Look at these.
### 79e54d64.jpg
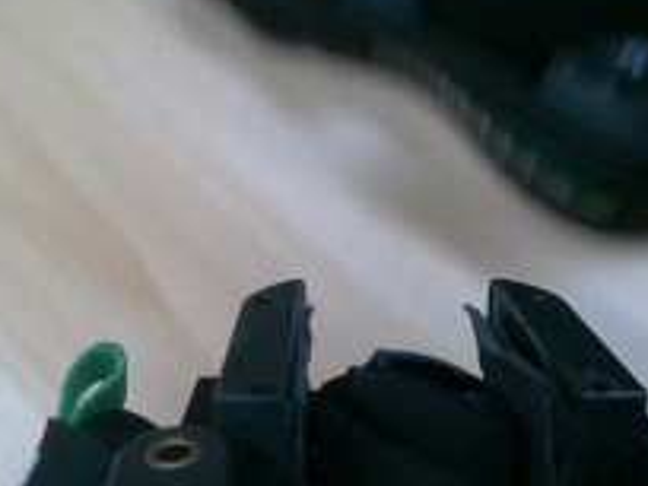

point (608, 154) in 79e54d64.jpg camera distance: 6.2 inches.
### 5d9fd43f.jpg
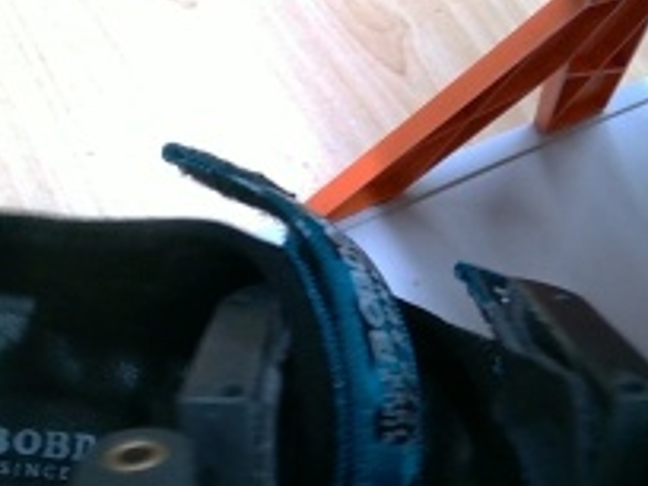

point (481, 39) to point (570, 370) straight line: 8.7 inches.
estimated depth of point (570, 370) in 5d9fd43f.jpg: 3.2 inches.
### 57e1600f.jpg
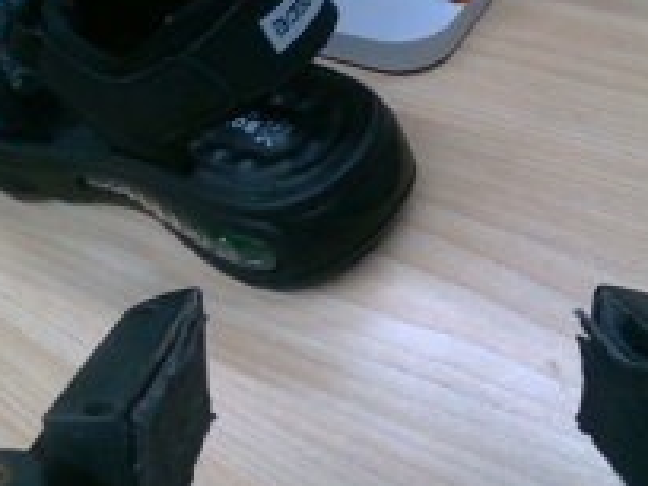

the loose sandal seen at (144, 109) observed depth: 7.1 inches.
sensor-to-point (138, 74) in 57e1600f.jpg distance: 6.8 inches.
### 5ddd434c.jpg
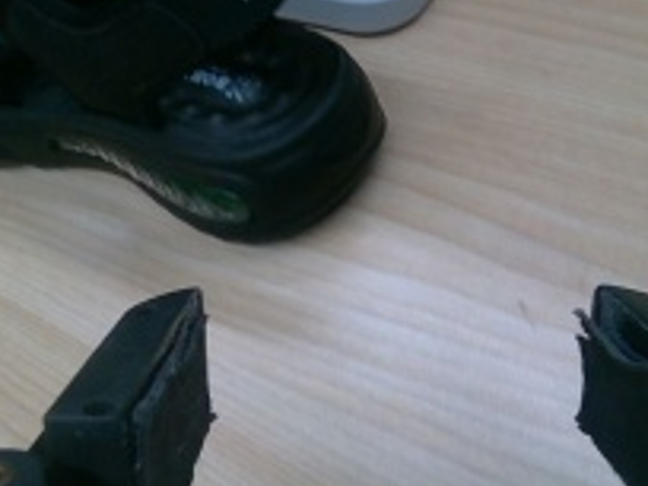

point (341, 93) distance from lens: 8.0 inches.
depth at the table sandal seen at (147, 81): 7.3 inches.
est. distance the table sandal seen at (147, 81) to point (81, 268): 2.5 inches.
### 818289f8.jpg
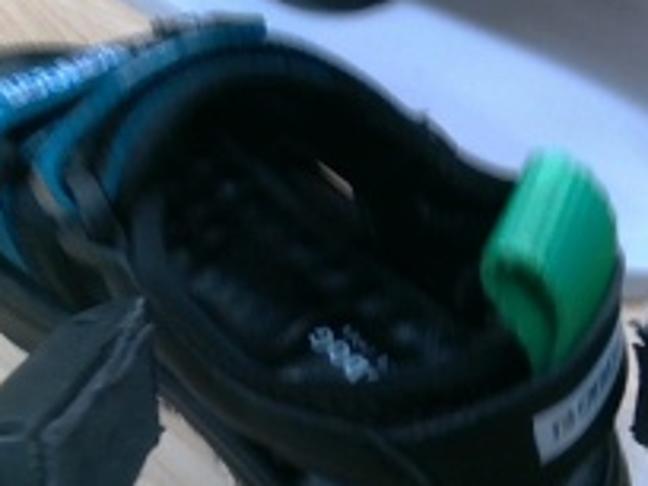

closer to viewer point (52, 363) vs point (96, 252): Point (52, 363).
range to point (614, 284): 3.3 inches.
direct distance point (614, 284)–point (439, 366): 0.9 inches.
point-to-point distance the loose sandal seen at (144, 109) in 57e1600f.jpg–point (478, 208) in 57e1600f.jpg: 4.1 inches.
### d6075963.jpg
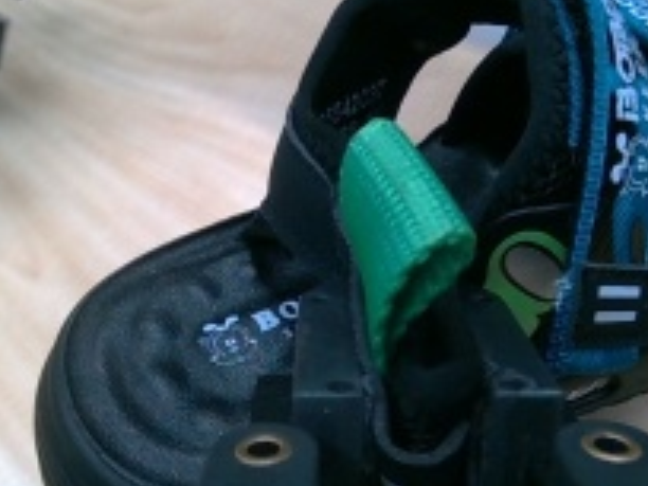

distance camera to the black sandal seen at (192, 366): 4.6 inches.
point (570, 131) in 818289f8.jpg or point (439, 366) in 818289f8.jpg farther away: Point (570, 131) in 818289f8.jpg.
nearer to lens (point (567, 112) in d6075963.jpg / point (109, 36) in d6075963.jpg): Point (567, 112) in d6075963.jpg.
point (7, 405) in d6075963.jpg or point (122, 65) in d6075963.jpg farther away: Point (122, 65) in d6075963.jpg.
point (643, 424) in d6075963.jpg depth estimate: 6.7 inches.
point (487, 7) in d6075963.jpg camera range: 5.7 inches.
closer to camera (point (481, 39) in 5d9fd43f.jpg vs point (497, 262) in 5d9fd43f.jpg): Point (497, 262) in 5d9fd43f.jpg.
